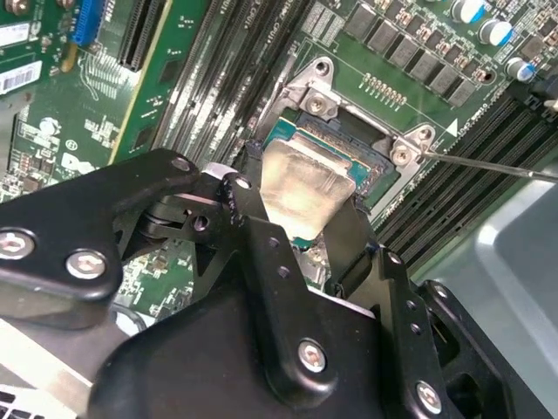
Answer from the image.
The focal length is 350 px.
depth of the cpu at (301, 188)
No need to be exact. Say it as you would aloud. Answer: One hundred forty-seven millimetres.
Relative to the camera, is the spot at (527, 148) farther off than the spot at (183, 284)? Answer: No.
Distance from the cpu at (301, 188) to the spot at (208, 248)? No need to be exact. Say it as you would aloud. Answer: Fifty-four millimetres.
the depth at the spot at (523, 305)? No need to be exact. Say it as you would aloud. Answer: One hundred fifty millimetres.
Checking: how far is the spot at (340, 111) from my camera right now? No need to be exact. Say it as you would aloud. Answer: One hundred forty-eight millimetres.
